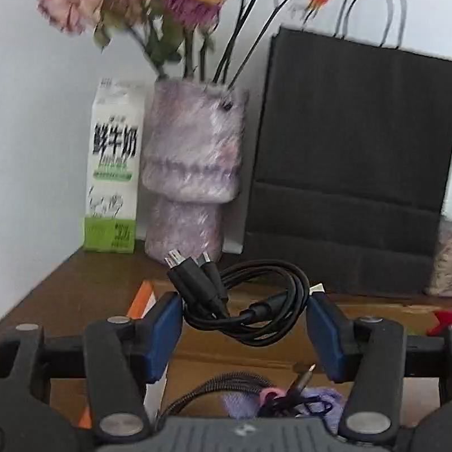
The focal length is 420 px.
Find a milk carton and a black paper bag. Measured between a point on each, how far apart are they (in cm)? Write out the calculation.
Milk carton: at (116, 124), depth ≈ 53.1 cm
Black paper bag: at (357, 124), depth ≈ 51.2 cm
Gap across the image ≈ 31.0 cm
Depth gap = 53.1 - 51.2 = 1.9 cm
Total distance = √(gap across the image² + depth gap²) = √(31.0² + 1.9²) = 31.1 cm
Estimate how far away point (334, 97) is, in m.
0.509
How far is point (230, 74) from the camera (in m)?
0.574
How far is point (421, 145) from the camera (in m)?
0.502
